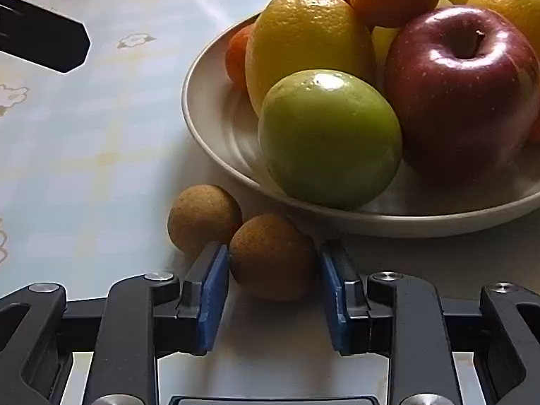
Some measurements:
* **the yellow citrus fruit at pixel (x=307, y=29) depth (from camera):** 197 millimetres
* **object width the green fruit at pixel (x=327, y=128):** 46 millimetres
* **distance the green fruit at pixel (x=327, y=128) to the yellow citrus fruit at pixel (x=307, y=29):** 54 millimetres
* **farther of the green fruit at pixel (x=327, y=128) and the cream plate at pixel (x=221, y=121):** The cream plate
